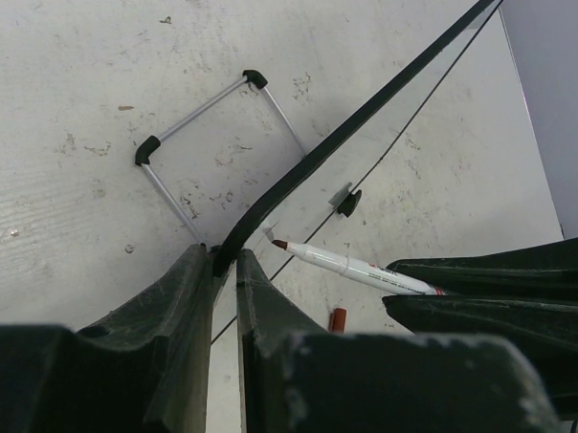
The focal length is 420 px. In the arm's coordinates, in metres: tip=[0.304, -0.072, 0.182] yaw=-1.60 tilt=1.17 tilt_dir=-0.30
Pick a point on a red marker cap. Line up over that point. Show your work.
Red marker cap: pixel (338, 319)
Spot straight below the gripper: (99, 273)
Offset right in the picture ≈ 0.229 m
Offset up in the picture ≈ -0.036 m
Picture right, in the arm's axes = (cos(yaw), sin(yaw)) = (cos(-1.60), sin(-1.60)) = (-0.029, -1.000)
Picture up, in the arm's axes = (-sin(yaw), cos(yaw)) = (1.000, -0.029)
Move = offset right × picture right + offset up × picture up = 0.229 × (-0.029, -1.000) + (-0.036) × (1.000, -0.029) = (-0.043, -0.228) m
New position = tip + move = (0.304, -0.072) + (-0.043, -0.228) = (0.261, -0.300) m
Distance to move = √((-0.043)² + (-0.228)²) = 0.232 m
Lined up before moving (within 0.02 m)? 0.232 ≥ 0.02, so no
